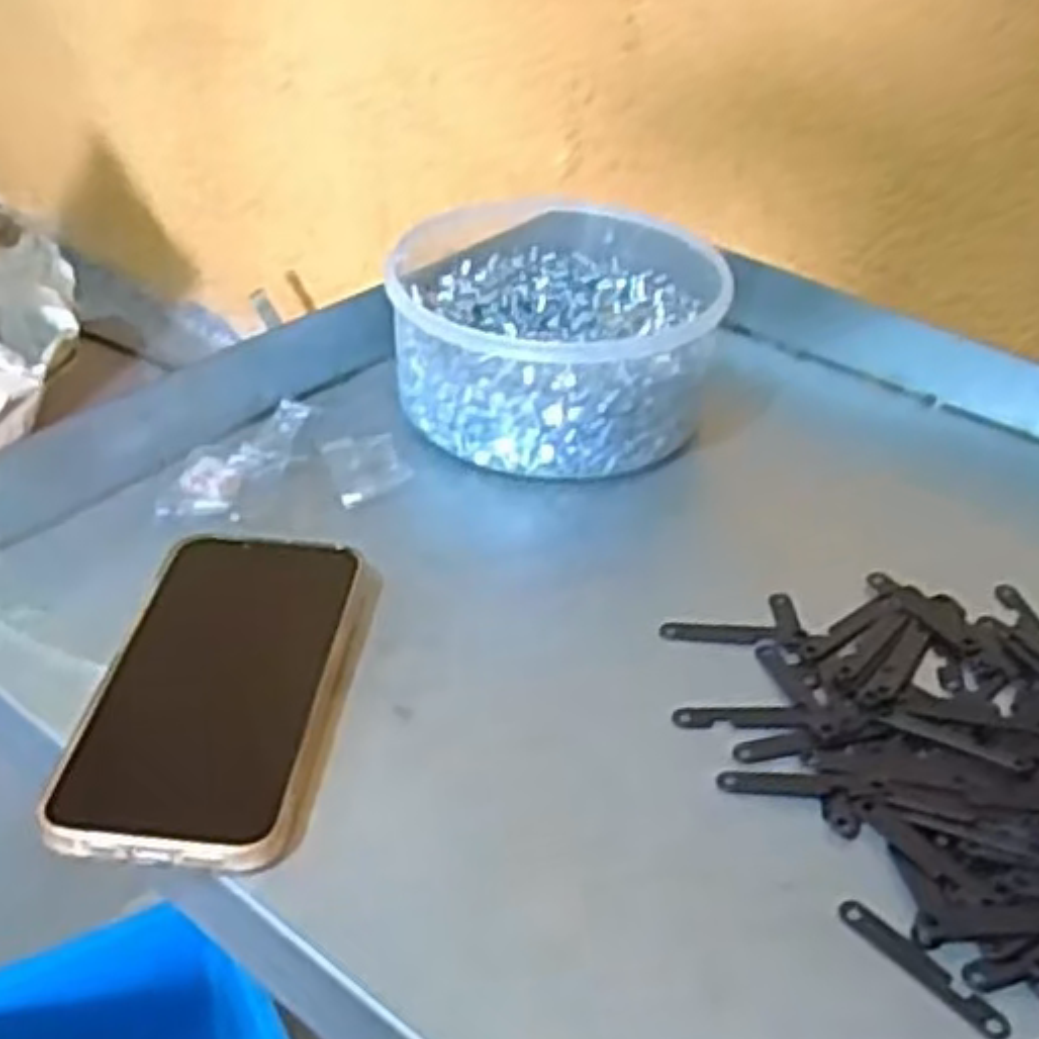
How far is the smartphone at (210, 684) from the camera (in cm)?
43.6
